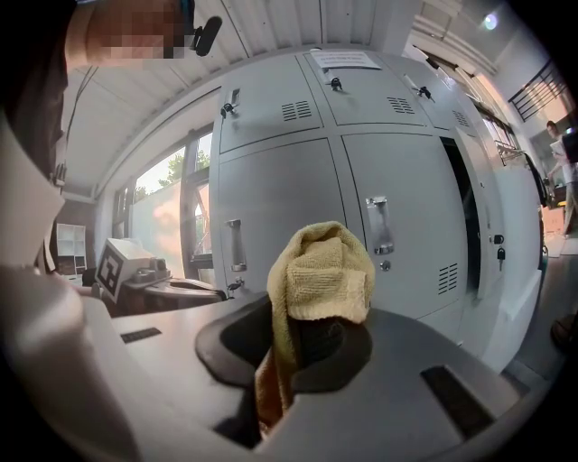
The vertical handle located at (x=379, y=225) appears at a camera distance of 227 millimeters.
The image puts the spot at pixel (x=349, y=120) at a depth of 250 millimeters.
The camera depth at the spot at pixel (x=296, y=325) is 84 millimeters.
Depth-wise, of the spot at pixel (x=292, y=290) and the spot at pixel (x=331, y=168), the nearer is the spot at pixel (x=292, y=290).
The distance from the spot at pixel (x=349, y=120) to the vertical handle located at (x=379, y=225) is 244 millimeters.
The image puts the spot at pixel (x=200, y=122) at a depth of 1162 millimeters.
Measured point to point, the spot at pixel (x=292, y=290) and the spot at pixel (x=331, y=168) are 246 millimeters apart.
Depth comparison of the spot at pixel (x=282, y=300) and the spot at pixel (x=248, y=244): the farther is the spot at pixel (x=248, y=244).
